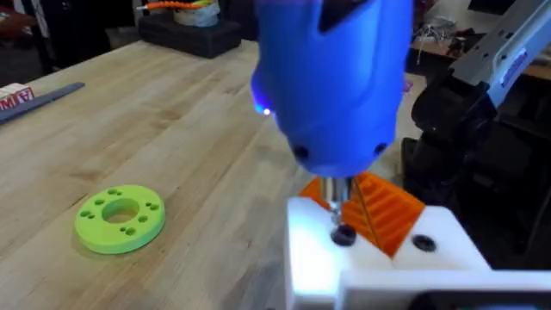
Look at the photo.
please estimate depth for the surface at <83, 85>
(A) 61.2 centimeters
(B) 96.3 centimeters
(A) 61.2 centimeters
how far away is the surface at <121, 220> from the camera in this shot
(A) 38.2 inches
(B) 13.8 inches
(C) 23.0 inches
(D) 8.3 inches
(B) 13.8 inches
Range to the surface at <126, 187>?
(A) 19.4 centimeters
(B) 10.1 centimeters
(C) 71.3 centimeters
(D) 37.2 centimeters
(D) 37.2 centimeters
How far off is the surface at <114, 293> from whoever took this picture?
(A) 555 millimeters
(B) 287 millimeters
(B) 287 millimeters
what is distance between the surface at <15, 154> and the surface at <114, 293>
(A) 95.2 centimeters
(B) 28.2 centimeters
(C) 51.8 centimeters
(B) 28.2 centimeters
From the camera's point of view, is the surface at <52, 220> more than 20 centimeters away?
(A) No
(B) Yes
(B) Yes
